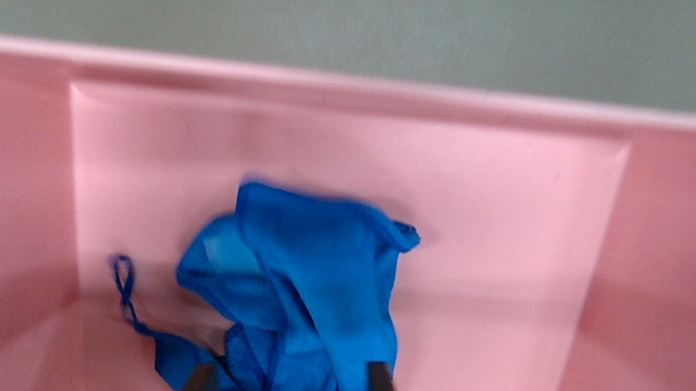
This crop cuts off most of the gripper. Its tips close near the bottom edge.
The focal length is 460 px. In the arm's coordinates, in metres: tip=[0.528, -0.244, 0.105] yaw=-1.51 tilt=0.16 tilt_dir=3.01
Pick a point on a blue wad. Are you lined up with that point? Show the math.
Blue wad: pixel (295, 323)
Where the gripper would land: (302, 301)
Gap right in the picture ~ -0.004 m
Gap up in the picture ~ -0.018 m
Picture right, in the arm's axes = (cos(yaw), sin(yaw)) = (cos(-1.51), sin(-1.51)) = (0.061, -0.998)
Picture up, in the arm's axes = (-sin(yaw), cos(yaw)) = (0.998, 0.061)
Move = gap right * picture right + gap up * picture up = -0.004 * (0.061, -0.998) + (-0.018) * (0.998, 0.061) = (-0.018, 0.003) m
Goal = tip + move = (0.528, -0.244) + (-0.018, 0.003) = (0.510, -0.241) m
Length of the move = sqrt((-0.018)**2 + 0.003**2) = 0.018 m
Lined up (within 0.02 m)? 0.018 < 0.02, so yes
